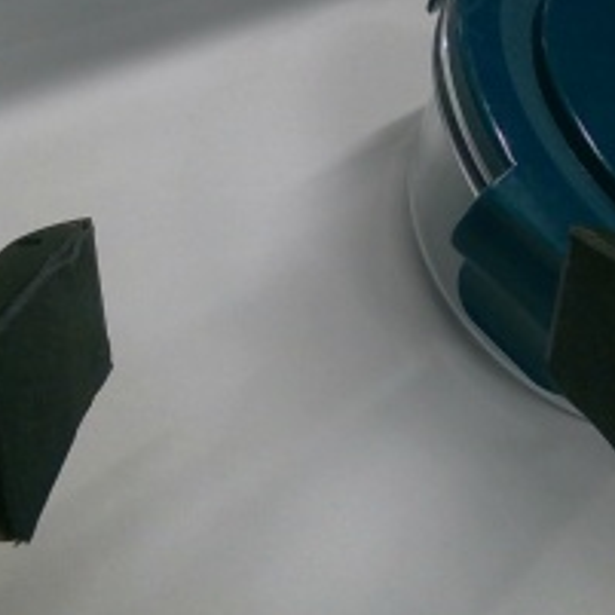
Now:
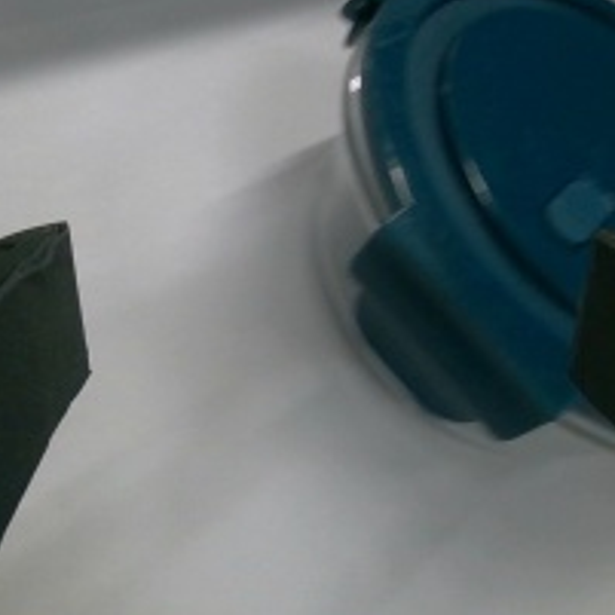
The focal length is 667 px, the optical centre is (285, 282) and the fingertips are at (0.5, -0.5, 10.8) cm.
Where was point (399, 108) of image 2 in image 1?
[493, 65]
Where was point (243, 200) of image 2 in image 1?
[329, 180]
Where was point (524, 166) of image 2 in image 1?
out of view
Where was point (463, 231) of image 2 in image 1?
[575, 189]
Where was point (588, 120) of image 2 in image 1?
out of view
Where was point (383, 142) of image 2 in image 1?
[479, 102]
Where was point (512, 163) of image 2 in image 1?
out of view
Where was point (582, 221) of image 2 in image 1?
out of view
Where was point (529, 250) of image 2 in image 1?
out of view
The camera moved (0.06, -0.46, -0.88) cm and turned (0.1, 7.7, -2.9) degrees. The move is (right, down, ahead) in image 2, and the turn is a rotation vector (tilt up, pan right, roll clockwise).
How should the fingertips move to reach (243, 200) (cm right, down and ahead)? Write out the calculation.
Same point in image 1: (329, 180)
Lens distortion: small
Without the rotation = (329, 180) rotated by (-0.1, -7.7, 2.9) degrees = (244, 181)
Parallax in y = 181 - 200 = -19 px
Pixels from centre = 181 - 282 = -101 px
Depth = (focal length * move down - pixels from centre * move ahead) / parallax = (667 * (-0.46) - (-101) * (-0.88)) / (-19) = (-306.82 - 88.88) / (-19) = -395.7 / (-19) = 20.8 cm
Right of the camera = (x - centre x) * depth / focal length = (243 - 285) * 20.8 / 667 = -1.3 cm
Down from the camera = (y - centre y) * depth / focal length = (200 - 282) * 20.8 / 667 = -2.6 cm
Offset = (right, down, depth) - fingertips = (-1.3, -2.6, 20.8) - (0.5, -0.5, 10.8) = (-1.8, -2.1, 10.0) cm
Between the fingers? no
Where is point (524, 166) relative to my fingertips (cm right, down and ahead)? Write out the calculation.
Same point in image 1: out of view, so can't triangulate
Estimated depth ~ 15.5 cm
Right of the camera = (x - centre x) * depth / focal length = (524 - 285) * 15.5 / 667 = 5.6 cm
Down from the camera = (y - centre y) * depth / focal length = (166 - 282) * 15.5 / 667 = -2.7 cm
Offset = (right, down, depth) - fingertips = (5.6, -2.7, 15.5) - (0.5, -0.5, 10.8) = (5.1, -2.2, 4.7) cm
Between the fingers? no
